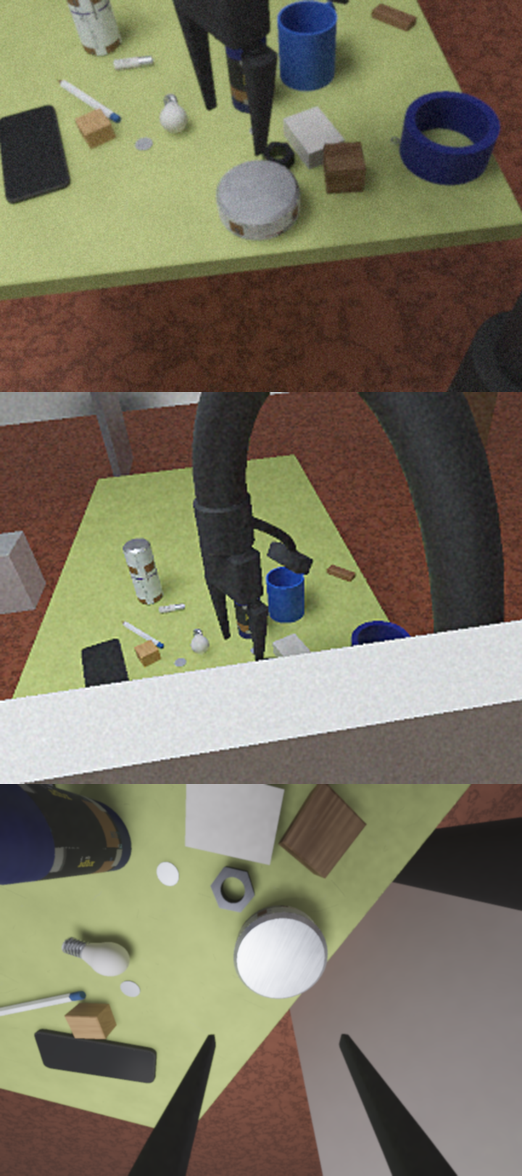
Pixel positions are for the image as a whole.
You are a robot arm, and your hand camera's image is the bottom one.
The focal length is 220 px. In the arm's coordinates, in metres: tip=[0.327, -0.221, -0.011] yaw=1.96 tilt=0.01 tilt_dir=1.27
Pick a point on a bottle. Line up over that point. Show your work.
Bottle: at (57, 835)
Where the gripper would land: (271, 973)
Gap right in the picture ≈ -0.113 m
Gap up in the picture ≈ 0.105 m
Picture right, in the arm's axes = (cos(yaw), sin(yaw)) = (cos(1.96), sin(1.96)) = (-0.379, 0.925)
Picture up, in the arm's axes = (-sin(yaw), cos(yaw)) = (-0.925, -0.379)
Move = gap right × picture right + gap up × picture up = -0.113 × (-0.379, 0.925) + 0.105 × (-0.925, -0.379) = (-0.054, -0.144) m
Target = tip + move = (0.327, -0.221) + (-0.054, -0.144) = (0.273, -0.365) m
Distance to move = √((-0.054)² + (-0.144)²) = 0.154 m
Lined up before moving (within 0.02 m)? 0.154 ≥ 0.02, so no
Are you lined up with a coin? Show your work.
Coin: at (167, 873)
Where the gripper would land: (271, 973)
Gap right in the picture ≈ -0.088 m
Gap up in the picture ≈ 0.080 m
Picture right, in the arm's axes = (cos(yaw), sin(yaw)) = (cos(1.96), sin(1.96)) = (-0.379, 0.925)
Picture up, in the arm's axes = (-sin(yaw), cos(yaw)) = (-0.925, -0.379)
Move = gap right × picture right + gap up × picture up = -0.088 × (-0.379, 0.925) + 0.080 × (-0.925, -0.379) = (-0.041, -0.112) m
Target = tip + move = (0.327, -0.221) + (-0.041, -0.112) = (0.286, -0.333) m
Distance to move = √((-0.041)² + (-0.112)²) = 0.119 m
Lined up (within 0.02 m)? 0.119 ≥ 0.02, so no
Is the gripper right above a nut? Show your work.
Nut: at (221, 893)
Where the gripper would land: (271, 973)
Gap right in the picture ≈ -0.042 m
Gap up in the picture ≈ 0.066 m
Picture right, in the arm's axes = (cos(yaw), sin(yaw)) = (cos(1.96), sin(1.96)) = (-0.379, 0.925)
Picture up, in the arm's axes = (-sin(yaw), cos(yaw)) = (-0.925, -0.379)
Move = gap right × picture right + gap up × picture up = -0.042 × (-0.379, 0.925) + 0.066 × (-0.925, -0.379) = (-0.045, -0.064) m
Target = tip + move = (0.327, -0.221) + (-0.045, -0.064) = (0.282, -0.285) m
Distance to move = √((-0.045)² + (-0.064)²) = 0.078 m
Lined up (within 0.02 m)? 0.078 ≥ 0.02, so no
